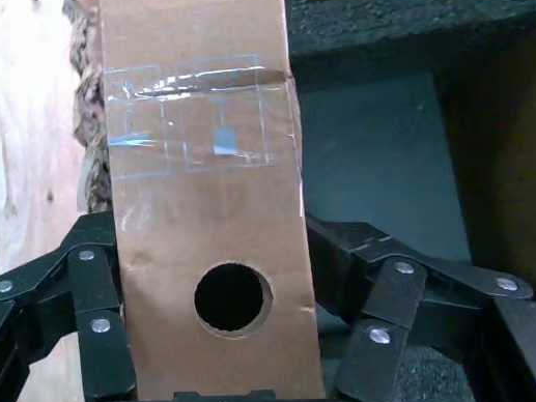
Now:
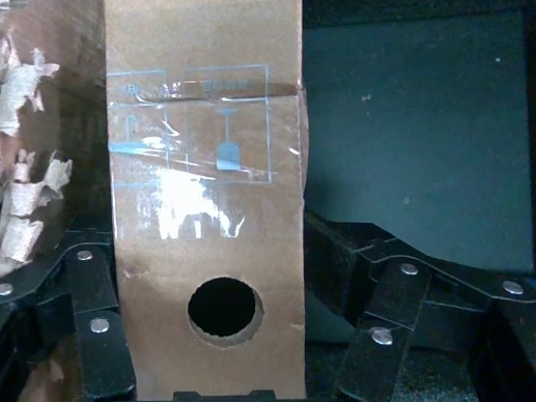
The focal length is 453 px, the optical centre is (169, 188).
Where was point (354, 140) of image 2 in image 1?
[322, 176]
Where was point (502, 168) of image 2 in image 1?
[434, 186]
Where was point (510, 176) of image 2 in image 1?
[442, 191]
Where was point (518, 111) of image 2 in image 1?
[439, 143]
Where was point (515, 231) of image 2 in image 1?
[452, 232]
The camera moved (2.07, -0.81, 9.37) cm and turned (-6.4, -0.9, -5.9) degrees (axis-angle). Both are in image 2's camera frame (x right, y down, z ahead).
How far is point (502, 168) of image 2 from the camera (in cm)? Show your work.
Same point in image 1: (434, 186)
Lens distortion: small
Corrected for the turn = (434, 186) rotated by (6.4, 0.9, 5.9) degrees = (446, 163)
Shift in x = 446 - 502 = -56 px
Pixels from centre = 446 - 169 = 277 px
Depth = (focal length × move right - pixels from centre × move ahead) / shift = (453 × 2.07 - 277 × 9.37) / (-56) = (937.71 - 2595.49) / (-56) = -1657.78 / (-56) = 29.6 cm
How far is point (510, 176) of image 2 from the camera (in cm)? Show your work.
Same point in image 1: (442, 191)
Lens distortion: small
Corrected for the turn = (442, 191) rotated by (6.4, 0.9, 5.9) degrees = (453, 169)
Shift in x = 453 - 510 = -57 px
Pixels from centre = 453 - 169 = 284 px
Depth = (focal length × move right - pixels from centre × move ahead) / shift = (453 × 2.07 - 284 × 9.37) / (-57) = (937.71 - 2661.08) / (-57) = -1723.37 / (-57) = 30.2 cm
